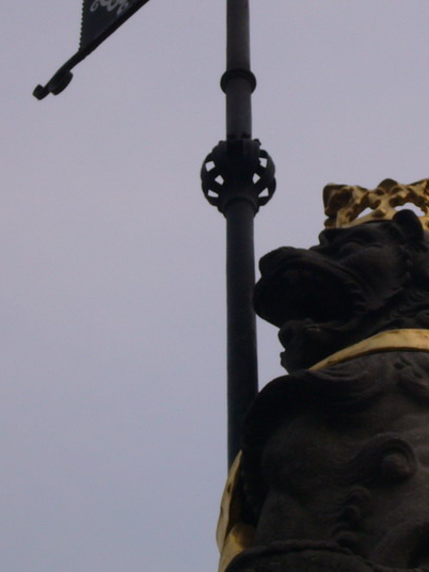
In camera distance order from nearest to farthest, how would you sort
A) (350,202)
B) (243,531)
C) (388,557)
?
(388,557), (243,531), (350,202)

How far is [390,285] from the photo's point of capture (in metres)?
4.68

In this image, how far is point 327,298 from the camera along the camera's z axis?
15.3ft

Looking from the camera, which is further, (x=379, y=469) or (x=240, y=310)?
(x=240, y=310)

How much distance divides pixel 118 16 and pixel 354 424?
3.12 meters

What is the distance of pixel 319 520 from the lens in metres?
3.92

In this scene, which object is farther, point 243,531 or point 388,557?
point 243,531

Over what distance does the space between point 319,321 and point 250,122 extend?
1.09m

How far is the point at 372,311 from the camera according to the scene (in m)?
4.60

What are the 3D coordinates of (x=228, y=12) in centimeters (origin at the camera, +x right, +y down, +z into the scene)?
(6, -110, 580)

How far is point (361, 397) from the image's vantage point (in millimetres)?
4179

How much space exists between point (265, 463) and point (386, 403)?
39 cm

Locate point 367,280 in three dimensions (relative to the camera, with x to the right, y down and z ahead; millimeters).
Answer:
(493, -18, 4680)

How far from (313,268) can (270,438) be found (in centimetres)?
65

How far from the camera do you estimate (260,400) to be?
4.23 metres

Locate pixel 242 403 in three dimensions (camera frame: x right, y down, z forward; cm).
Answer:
(9, 37, 465)

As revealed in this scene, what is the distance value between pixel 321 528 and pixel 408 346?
74cm

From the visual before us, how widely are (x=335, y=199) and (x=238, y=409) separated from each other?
108cm

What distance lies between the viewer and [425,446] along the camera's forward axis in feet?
13.4

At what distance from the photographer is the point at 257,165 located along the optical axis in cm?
524

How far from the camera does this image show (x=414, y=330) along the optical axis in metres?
4.47

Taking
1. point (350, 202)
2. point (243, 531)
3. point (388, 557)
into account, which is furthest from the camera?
point (350, 202)

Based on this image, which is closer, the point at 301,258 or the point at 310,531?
the point at 310,531
